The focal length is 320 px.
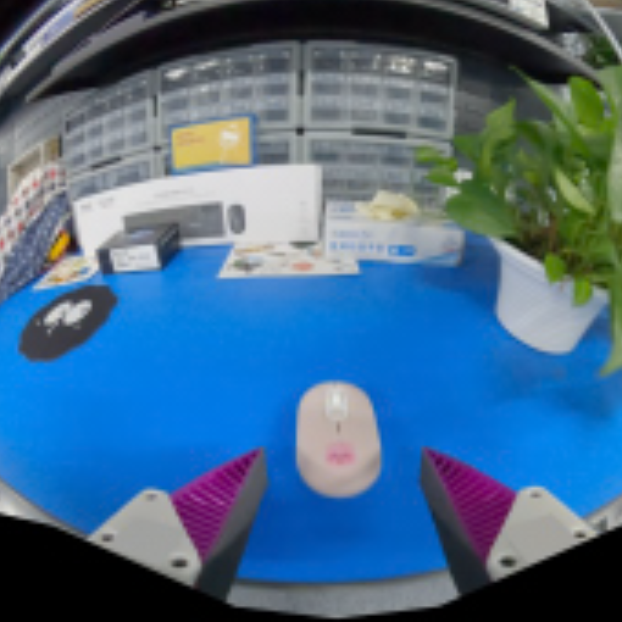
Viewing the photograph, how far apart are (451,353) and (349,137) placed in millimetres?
426

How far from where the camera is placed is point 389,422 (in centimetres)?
24.7

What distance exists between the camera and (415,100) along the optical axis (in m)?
0.472

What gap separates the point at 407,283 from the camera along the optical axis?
0.445 metres

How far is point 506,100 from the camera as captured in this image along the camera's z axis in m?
0.547

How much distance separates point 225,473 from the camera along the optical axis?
0.120 m

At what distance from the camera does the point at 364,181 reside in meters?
0.570

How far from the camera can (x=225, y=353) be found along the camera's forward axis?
32.5 cm

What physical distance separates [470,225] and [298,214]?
32.8 centimetres

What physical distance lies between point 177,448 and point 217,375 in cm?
8.8

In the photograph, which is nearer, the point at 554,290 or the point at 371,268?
the point at 554,290

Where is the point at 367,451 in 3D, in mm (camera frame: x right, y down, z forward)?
(36, 92, 193)

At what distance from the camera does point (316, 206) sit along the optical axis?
1.752 feet

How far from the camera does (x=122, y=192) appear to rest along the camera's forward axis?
0.516 m

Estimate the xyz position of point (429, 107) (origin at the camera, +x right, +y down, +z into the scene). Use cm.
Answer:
(21.1, -38.4, 47.8)

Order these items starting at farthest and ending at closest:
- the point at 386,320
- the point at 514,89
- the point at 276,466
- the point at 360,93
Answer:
the point at 514,89 > the point at 360,93 > the point at 386,320 > the point at 276,466

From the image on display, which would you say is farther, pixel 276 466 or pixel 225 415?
pixel 225 415

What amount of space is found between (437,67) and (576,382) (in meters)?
0.565

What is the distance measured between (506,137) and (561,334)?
0.232m

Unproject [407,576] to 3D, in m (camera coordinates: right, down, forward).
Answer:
(0.056, 0.164, 0.139)

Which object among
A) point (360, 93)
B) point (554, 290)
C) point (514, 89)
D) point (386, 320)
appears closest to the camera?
point (554, 290)

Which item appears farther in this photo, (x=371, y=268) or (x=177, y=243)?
(x=177, y=243)

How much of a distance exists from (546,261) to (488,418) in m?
0.153
